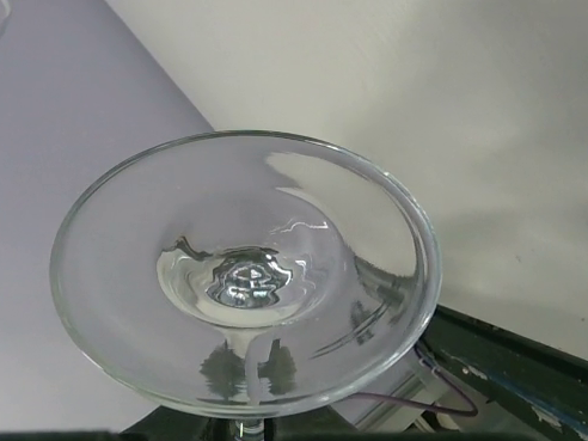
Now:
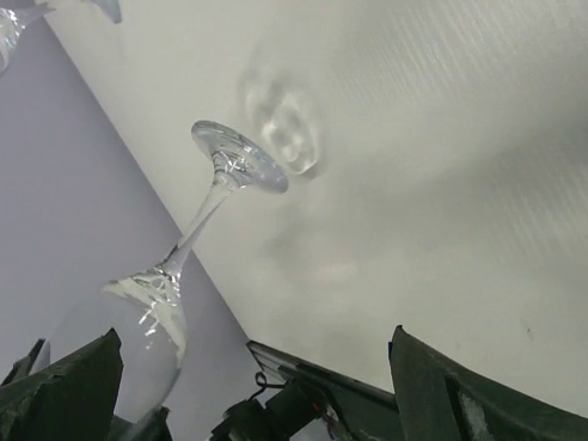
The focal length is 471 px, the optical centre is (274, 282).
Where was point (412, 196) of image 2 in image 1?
[428, 75]
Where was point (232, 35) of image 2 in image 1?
out of view
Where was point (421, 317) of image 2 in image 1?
[472, 228]
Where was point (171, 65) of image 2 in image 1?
out of view
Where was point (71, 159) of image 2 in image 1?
[122, 102]
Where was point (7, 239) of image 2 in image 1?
[80, 193]
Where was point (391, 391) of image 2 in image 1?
[462, 311]
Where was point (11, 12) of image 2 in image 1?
out of view
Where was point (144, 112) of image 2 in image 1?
[169, 36]
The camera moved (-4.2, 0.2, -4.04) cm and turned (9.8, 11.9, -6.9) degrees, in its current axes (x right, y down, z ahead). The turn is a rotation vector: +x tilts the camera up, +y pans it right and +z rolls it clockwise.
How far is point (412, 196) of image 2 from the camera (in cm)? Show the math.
In image 1: (428, 75)
Lens distortion: small
Corrected for the turn = (428, 75) rotated by (-9.8, -11.9, 6.9) degrees = (337, 184)
Shift in x = 337 - 412 = -75 px
Pixels from centre = 337 - 274 = 63 px
Depth = (focal length · move right - pixels from centre · move ahead) / shift = (471 · (-4.2) - 63 · (-4.04)) / (-75) = (-1978.2 - (-254.52)) / (-75) = -1723.68 / (-75) = 23.0 cm
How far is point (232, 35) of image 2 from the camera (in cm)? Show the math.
In image 1: out of view, so can't triangulate
Depth by eye ≈ 29.0 cm
